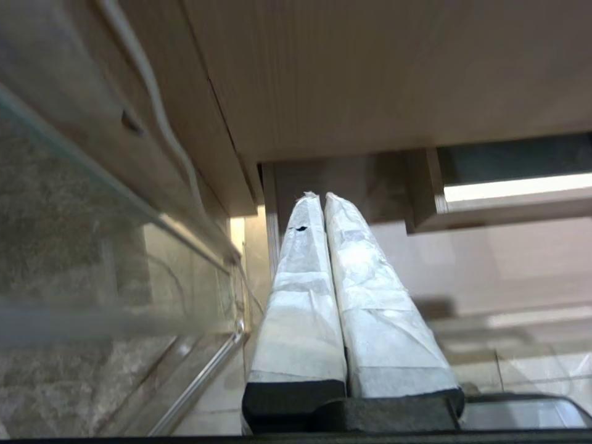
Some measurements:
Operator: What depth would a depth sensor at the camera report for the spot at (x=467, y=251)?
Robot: 67.0 cm
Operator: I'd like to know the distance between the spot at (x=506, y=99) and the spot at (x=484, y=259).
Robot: 34.9 cm
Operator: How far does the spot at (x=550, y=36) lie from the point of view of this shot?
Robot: 30.1 cm
